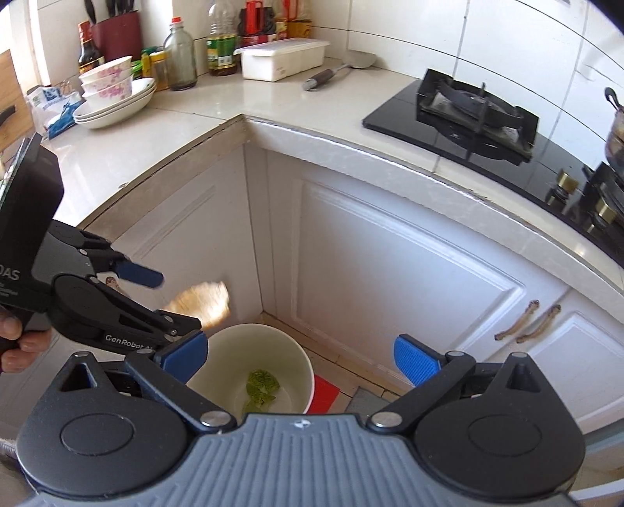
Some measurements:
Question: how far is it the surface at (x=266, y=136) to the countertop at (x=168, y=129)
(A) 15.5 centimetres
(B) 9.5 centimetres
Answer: A

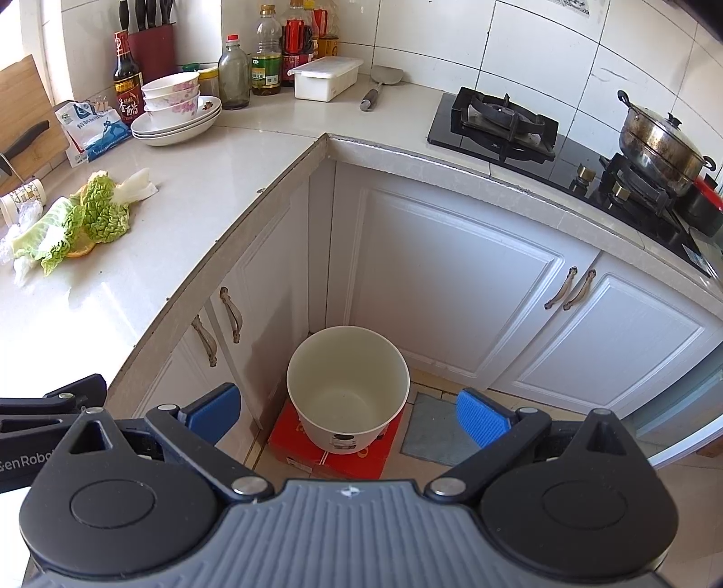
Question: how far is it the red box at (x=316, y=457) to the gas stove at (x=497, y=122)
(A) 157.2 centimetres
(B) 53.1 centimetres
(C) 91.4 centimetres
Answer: C

